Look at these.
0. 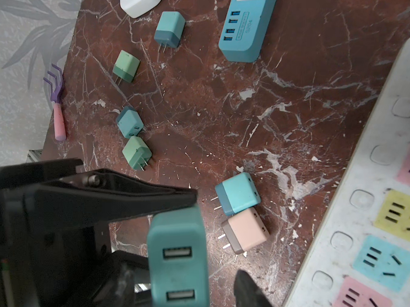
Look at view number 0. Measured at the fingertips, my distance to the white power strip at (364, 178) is twenty centimetres.
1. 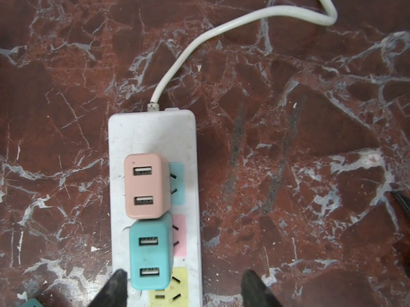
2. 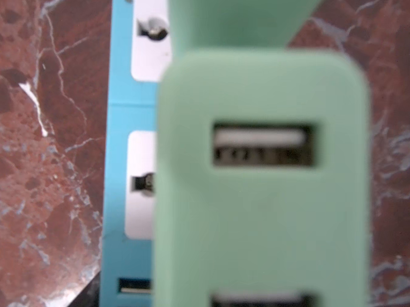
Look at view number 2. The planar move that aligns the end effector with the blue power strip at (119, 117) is two centimetres to the left and seven centimetres up.
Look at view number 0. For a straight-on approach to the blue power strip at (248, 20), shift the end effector nine centimetres to the right and twelve centimetres up.
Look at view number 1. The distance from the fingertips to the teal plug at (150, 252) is four centimetres.
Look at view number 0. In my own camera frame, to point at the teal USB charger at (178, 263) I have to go up.
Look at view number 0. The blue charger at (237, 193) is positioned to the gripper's right.
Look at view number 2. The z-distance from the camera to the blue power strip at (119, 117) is seven centimetres.
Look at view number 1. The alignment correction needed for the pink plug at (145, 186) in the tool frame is two centimetres to the left and one centimetre up.
